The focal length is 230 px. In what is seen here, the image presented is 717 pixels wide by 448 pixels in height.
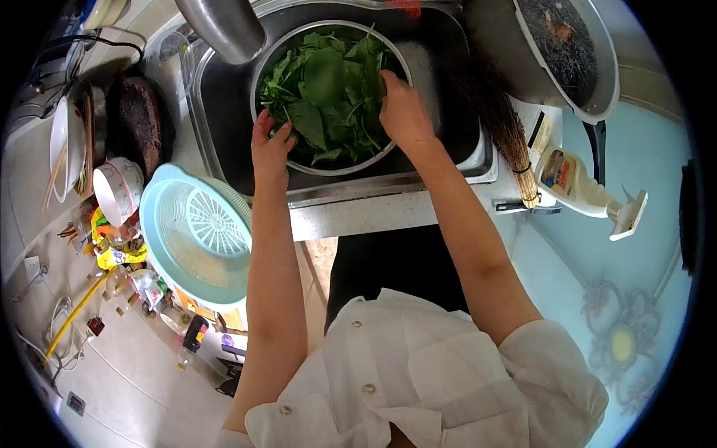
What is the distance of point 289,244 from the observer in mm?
317

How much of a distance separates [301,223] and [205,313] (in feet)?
1.98

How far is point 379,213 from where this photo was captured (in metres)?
0.43

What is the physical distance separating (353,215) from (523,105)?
0.41 m

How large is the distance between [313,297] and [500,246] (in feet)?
4.04

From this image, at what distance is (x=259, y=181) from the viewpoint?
0.30m

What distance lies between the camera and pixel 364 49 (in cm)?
33.0

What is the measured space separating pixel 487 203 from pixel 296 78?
0.44 m

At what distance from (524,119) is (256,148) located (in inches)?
18.76

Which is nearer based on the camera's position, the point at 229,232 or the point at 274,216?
the point at 274,216

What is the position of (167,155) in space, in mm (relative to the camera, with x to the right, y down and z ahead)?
(-414, -146, 389)

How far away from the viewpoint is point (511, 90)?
242 millimetres

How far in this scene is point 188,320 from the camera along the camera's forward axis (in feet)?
2.34

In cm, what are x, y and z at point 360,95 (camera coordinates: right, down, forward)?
(2.2, -21.1, 35.3)

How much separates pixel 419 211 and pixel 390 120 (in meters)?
0.20

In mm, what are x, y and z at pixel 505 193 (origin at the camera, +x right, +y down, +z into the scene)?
(315, -50, 379)

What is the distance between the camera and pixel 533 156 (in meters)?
0.34

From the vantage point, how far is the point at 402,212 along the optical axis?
16.75 inches

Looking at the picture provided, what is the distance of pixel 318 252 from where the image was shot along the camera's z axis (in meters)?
1.42
